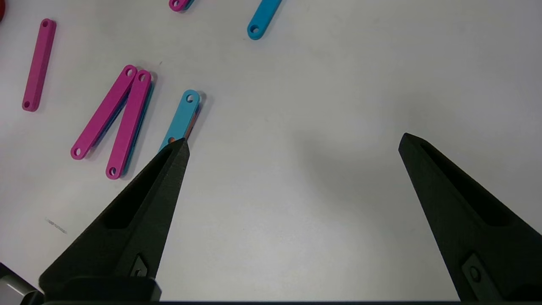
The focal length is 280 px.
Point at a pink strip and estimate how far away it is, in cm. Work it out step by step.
Position in the image: (48, 26)
Endpoints: (28, 111), (50, 19)
Apparent size = sqrt((50 - 28)^2 + (111 - 19)^2) = 95 px
Actual size ≈ 12.7 cm
Distance from the camera = focal length * actual size / apparent size = 280 * 12.7 / 95 = 37.4 cm
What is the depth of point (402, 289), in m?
0.24
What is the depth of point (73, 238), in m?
0.32
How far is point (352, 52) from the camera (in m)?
0.28
